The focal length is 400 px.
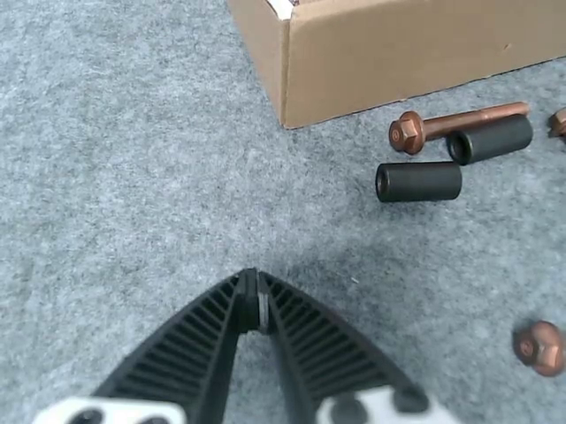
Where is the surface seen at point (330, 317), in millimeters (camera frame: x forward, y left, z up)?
(103, -12, -27)

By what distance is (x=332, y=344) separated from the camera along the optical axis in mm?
94

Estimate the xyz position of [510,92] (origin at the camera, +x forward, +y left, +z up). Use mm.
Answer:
(220, -126, 66)

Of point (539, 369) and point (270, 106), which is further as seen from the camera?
point (270, 106)

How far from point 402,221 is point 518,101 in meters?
0.102

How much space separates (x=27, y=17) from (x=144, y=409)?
0.819 ft

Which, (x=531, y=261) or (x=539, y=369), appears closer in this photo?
(x=539, y=369)

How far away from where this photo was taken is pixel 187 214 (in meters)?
0.183

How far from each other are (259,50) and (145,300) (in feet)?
0.420

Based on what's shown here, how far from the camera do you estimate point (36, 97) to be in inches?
8.14

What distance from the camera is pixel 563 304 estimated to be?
0.567ft

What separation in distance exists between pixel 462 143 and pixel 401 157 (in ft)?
0.093

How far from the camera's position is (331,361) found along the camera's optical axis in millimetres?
89

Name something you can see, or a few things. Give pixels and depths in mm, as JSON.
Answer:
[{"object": "sleeve", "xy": [417, 181], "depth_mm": 177}]

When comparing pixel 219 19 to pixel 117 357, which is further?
pixel 219 19

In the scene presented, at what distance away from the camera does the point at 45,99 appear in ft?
0.676

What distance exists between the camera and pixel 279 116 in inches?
7.79

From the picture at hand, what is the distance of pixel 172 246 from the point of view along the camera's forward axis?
6.97 inches
